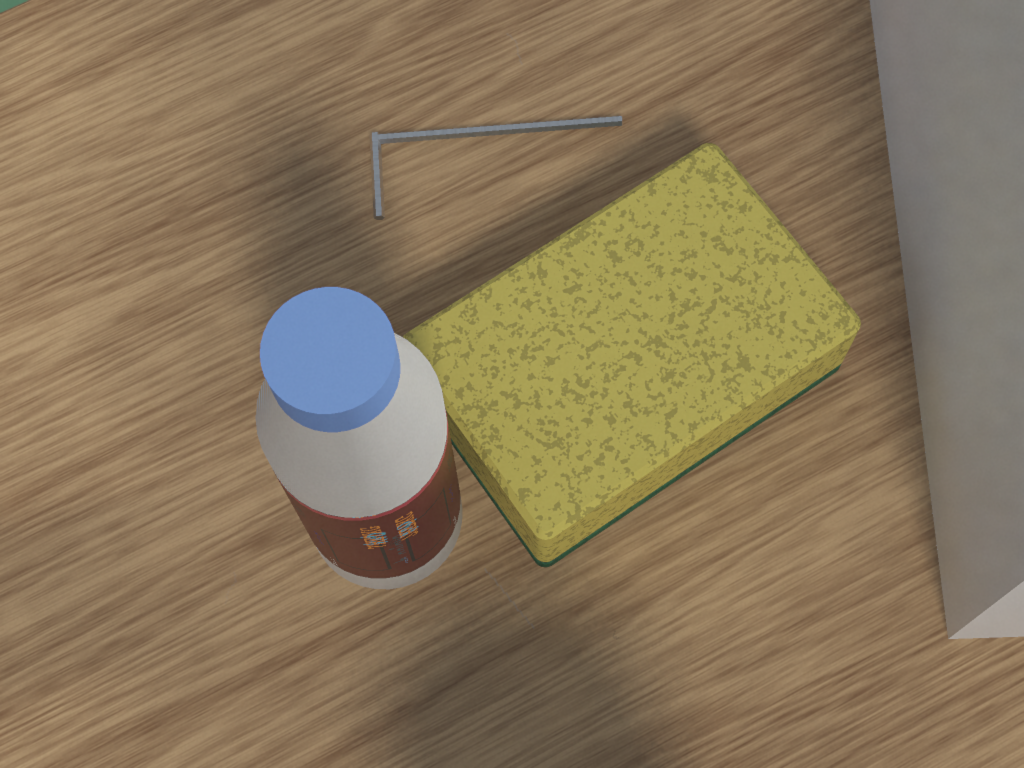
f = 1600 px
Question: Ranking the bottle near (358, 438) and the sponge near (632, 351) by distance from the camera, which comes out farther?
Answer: The sponge

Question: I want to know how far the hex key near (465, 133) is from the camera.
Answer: 52.3 centimeters

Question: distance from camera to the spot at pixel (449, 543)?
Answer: 47.0 centimeters

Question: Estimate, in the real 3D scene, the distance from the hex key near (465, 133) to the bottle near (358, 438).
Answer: 18.5 centimeters

